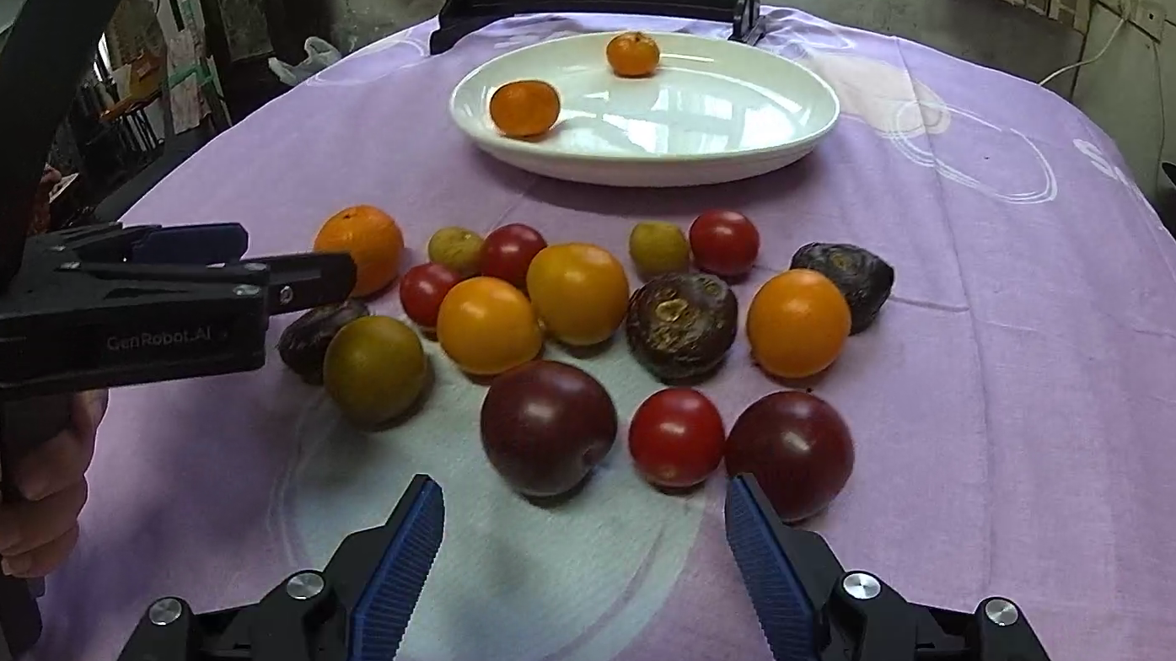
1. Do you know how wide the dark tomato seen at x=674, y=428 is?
Maybe 29 mm.
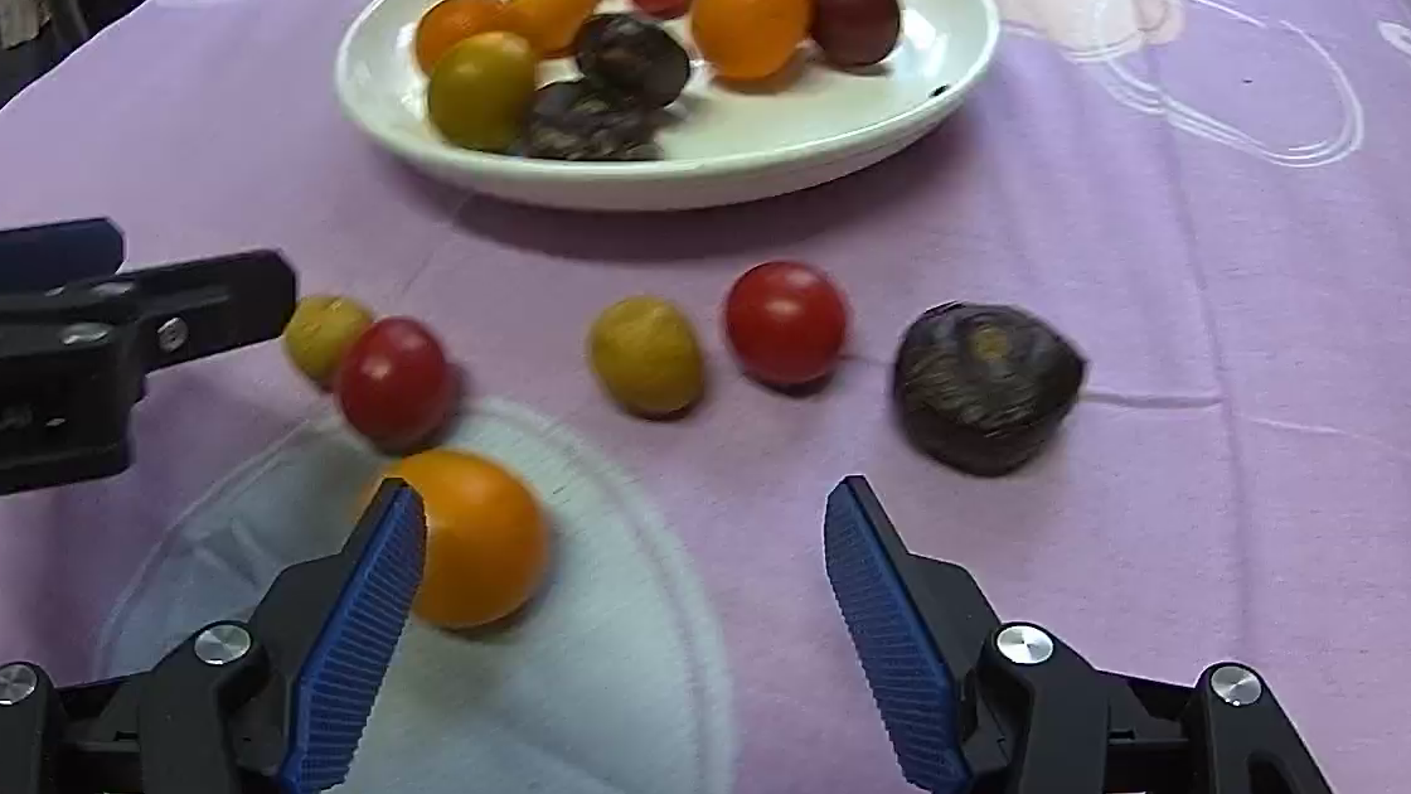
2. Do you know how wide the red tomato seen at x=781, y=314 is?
Maybe 29 mm.
